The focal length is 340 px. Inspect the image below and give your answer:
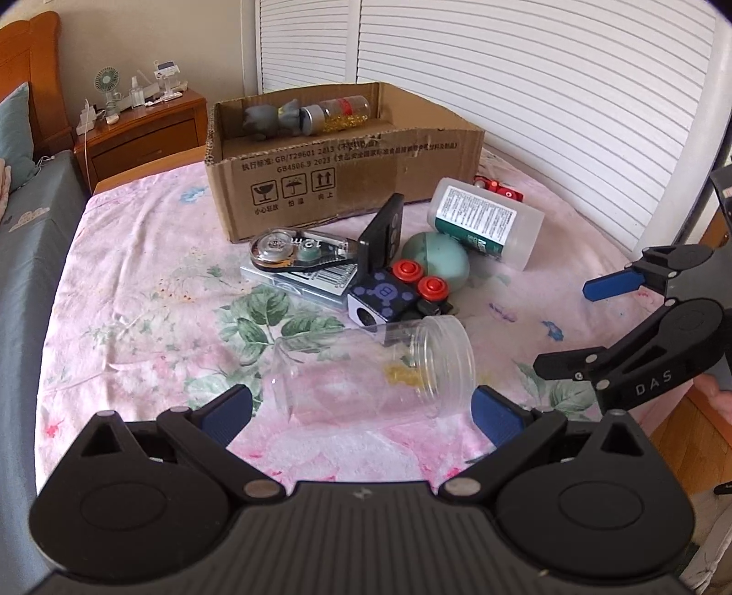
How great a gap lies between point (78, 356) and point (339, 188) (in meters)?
0.252

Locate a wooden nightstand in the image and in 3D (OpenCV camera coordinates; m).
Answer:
[151,133], at (-0.675, -0.559, 0.836)

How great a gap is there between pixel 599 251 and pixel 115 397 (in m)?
0.437

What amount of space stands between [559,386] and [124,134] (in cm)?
120.6

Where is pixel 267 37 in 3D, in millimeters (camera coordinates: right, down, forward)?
(-379, -1089, 1014)

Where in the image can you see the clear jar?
(375, 366)

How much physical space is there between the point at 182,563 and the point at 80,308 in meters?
0.281

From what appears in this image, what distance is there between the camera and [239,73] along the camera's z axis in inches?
47.09

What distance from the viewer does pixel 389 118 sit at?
44.6 cm

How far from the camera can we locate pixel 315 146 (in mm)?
235

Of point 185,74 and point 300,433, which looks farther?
point 185,74

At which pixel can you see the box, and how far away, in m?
(343, 151), 0.248 m

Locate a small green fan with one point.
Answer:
(108, 85)

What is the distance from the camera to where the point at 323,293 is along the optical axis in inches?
8.93

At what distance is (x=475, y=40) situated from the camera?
0.445 meters

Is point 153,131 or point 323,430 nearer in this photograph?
point 323,430

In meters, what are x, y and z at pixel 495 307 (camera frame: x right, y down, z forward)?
(0.098, 0.000, 0.237)

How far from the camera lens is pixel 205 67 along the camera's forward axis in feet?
3.523

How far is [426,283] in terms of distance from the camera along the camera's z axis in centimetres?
20.8

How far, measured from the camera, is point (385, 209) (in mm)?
224
